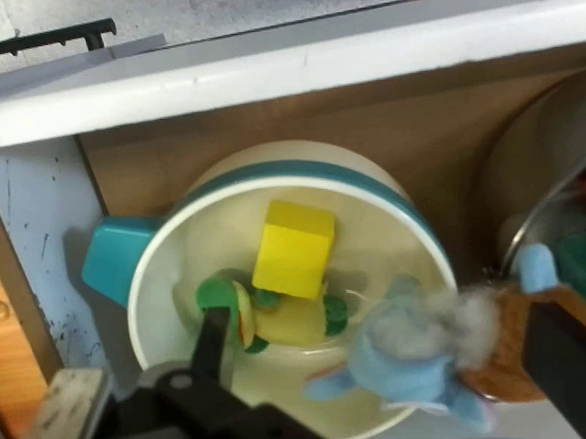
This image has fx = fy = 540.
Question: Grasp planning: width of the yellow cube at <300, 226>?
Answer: 2.8 centimeters or so.

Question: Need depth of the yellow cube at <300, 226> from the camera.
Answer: 21.6 centimeters.

